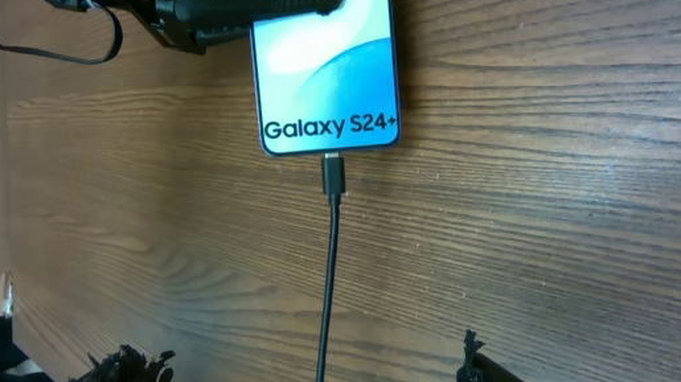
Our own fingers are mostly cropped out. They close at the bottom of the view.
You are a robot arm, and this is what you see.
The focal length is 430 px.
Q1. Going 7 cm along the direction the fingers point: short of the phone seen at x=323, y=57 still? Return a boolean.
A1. true

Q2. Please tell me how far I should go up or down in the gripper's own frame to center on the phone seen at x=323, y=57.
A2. 5.4 cm up

